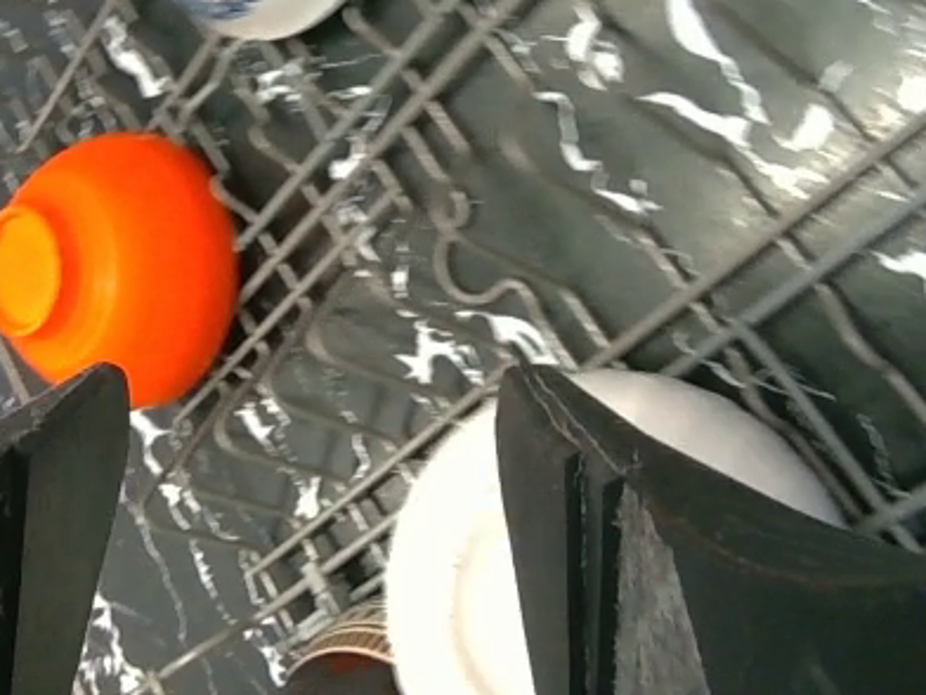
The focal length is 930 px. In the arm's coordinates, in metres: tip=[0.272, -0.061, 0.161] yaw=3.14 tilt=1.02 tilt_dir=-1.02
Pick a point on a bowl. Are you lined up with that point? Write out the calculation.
Bowl: pixel (107, 263)
Spot straight below the gripper: (655, 308)
Error right in the image ≈ -0.176 m
Error up in the image ≈ 0.009 m
Image right, in the arm's axes = (cos(yaw), sin(yaw)) = (cos(3.14), sin(3.14)) = (-1.000, 0.002)
Image up, in the arm's axes = (-sin(yaw), cos(yaw)) = (-0.002, -1.000)
Move = error right * image right + error up * image up = -0.176 * (-1.000, 0.002) + 0.009 * (-0.002, -1.000) = (0.176, -0.009) m
New position = tip + move = (0.272, -0.061) + (0.176, -0.009) = (0.448, -0.070) m
Length of the move = sqrt(0.176^2 + (-0.009)^2) = 0.176 m
Lined up (within 0.02 m)? 0.176 >= 0.02, so no
